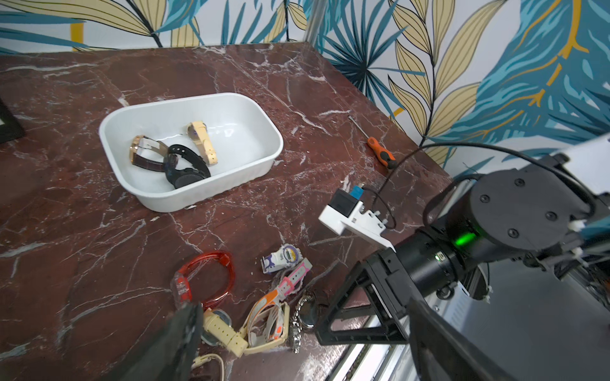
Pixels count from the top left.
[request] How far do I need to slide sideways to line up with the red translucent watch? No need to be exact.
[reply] Left: 0.14 meters.
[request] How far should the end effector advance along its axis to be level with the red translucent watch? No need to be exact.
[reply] Around 0.11 meters.
